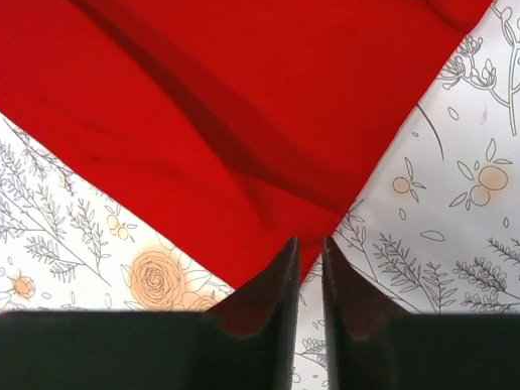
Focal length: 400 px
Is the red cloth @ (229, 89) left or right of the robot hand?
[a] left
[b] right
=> [a]
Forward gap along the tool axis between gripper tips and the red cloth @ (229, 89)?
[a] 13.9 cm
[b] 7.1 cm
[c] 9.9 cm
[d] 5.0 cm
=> [c]
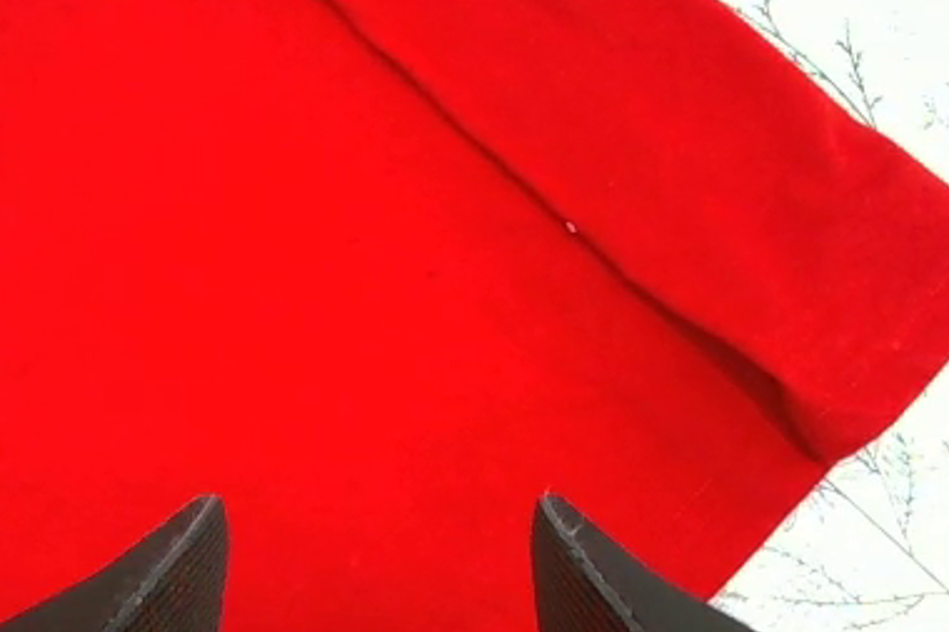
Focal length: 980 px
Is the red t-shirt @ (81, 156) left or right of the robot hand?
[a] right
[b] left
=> [b]
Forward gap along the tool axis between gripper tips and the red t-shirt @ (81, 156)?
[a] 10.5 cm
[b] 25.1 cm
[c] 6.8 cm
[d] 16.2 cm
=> [d]
